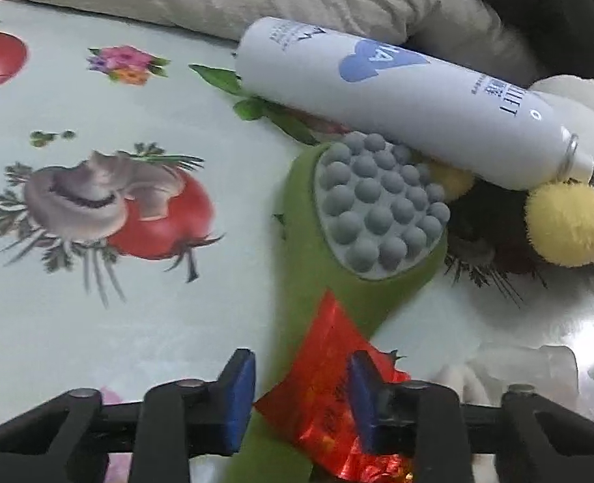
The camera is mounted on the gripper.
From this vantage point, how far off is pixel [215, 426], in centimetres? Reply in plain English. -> Pixel [215, 426] lies at roughly 9.4 centimetres from the camera.
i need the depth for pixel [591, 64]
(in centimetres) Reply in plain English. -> Relative to the camera, pixel [591, 64] sits at a depth of 42.3 centimetres.
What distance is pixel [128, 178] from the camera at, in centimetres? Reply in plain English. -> Measured from the camera, pixel [128, 178] is 25.7 centimetres away.
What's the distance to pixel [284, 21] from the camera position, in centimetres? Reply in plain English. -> The z-distance from the camera to pixel [284, 21] is 31.3 centimetres.
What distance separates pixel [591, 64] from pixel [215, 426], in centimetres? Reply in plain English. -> The straight-line distance between pixel [591, 64] and pixel [215, 426] is 51.5 centimetres.
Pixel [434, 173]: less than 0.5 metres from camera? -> Yes
